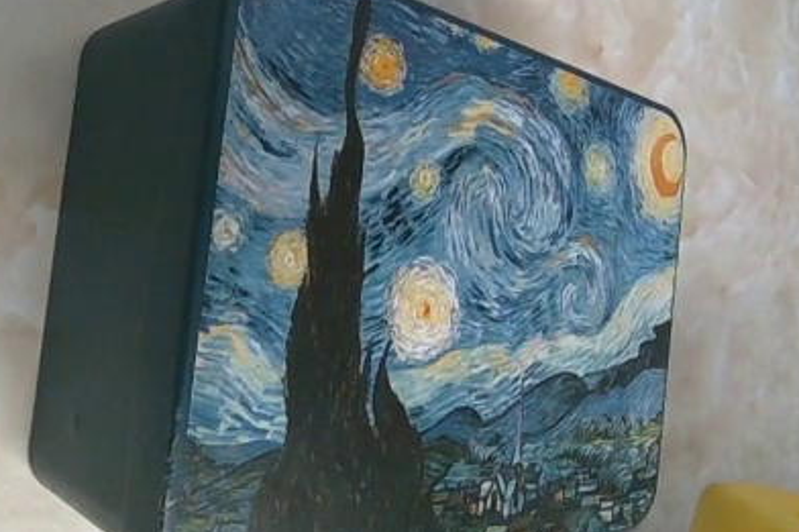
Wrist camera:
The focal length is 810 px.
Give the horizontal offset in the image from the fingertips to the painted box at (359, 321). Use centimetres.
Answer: right: 1.4 centimetres
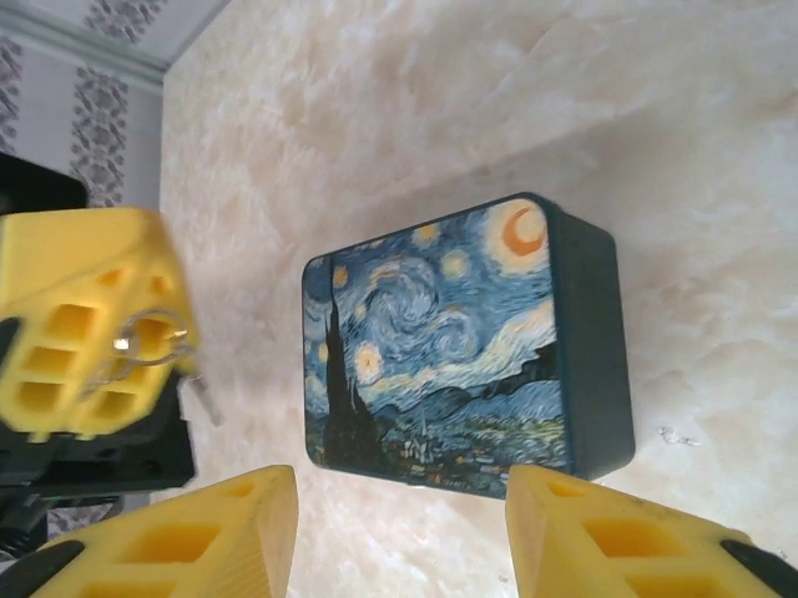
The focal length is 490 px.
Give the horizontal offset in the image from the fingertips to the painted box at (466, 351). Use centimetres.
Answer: right: 3.0 centimetres
